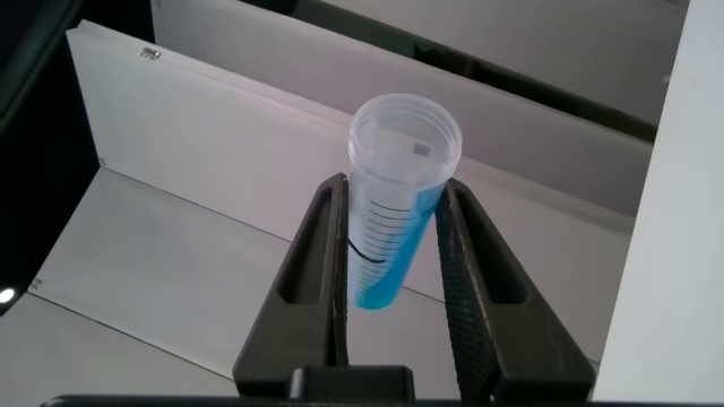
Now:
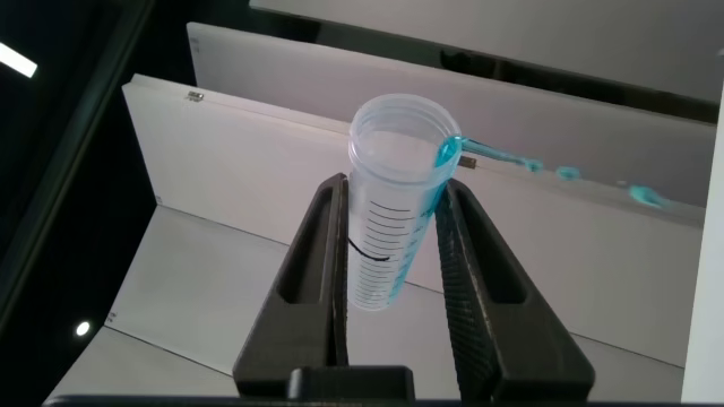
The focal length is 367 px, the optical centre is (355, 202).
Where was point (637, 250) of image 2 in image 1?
[575, 253]
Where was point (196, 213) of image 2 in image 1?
[144, 180]
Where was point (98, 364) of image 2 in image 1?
[19, 334]
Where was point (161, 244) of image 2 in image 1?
[102, 210]
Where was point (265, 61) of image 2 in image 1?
[233, 27]
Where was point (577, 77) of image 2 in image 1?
[540, 85]
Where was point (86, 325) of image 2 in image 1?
[10, 291]
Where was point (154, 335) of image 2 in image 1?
[87, 305]
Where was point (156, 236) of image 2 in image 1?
[97, 201]
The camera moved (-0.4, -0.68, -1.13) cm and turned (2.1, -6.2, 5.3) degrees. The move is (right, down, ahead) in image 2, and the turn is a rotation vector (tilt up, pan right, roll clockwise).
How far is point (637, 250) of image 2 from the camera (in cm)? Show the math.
Match in image 1: (575, 253)
Lens distortion: small
Without the rotation = (575, 253) rotated by (-2.1, 6.2, -5.3) degrees = (639, 247)
Shift in y = 247 - 250 = -3 px, too small to triangulate
Estimated depth: about 78.1 cm
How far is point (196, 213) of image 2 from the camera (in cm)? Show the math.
Match in image 1: (144, 180)
Lens distortion: small
Without the rotation = (144, 180) rotated by (-2.1, 6.2, -5.3) degrees = (194, 211)
Shift in x = 194 - 196 = -2 px, too small to triangulate
Estimated depth: about 118.2 cm
